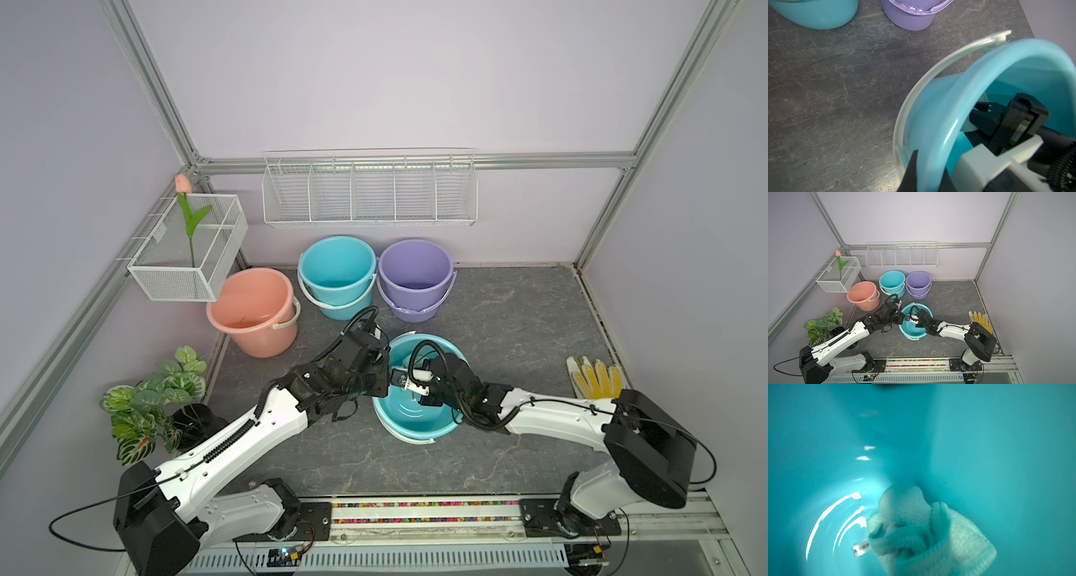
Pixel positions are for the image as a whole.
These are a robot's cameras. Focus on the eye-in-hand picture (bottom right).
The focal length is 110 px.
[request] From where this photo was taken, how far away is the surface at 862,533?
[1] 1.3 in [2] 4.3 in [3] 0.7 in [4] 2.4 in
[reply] 2
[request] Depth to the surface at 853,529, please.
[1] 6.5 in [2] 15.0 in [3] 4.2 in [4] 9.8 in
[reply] 3
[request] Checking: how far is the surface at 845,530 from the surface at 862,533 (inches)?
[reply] 0.6 in
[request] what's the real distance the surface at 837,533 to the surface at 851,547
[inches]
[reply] 0.7 in
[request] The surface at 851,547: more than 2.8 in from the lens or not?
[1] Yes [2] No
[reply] 1
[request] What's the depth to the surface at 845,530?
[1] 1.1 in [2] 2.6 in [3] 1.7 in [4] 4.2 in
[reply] 4
